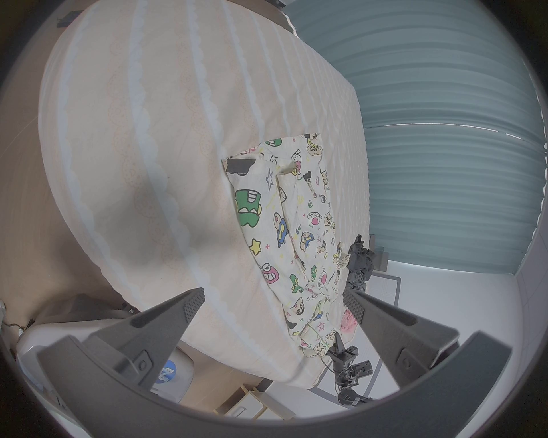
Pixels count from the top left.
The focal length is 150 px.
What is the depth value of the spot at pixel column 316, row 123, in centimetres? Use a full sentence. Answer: In this image, the depth of the spot at pixel column 316, row 123 is roughly 33.9 cm.
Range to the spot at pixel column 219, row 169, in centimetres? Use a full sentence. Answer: The camera sees the spot at pixel column 219, row 169 at a depth of 15.9 cm.
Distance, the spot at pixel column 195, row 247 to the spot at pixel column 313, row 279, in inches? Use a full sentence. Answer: The distance of the spot at pixel column 195, row 247 from the spot at pixel column 313, row 279 is about 13.1 in.
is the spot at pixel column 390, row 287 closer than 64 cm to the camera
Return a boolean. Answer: false
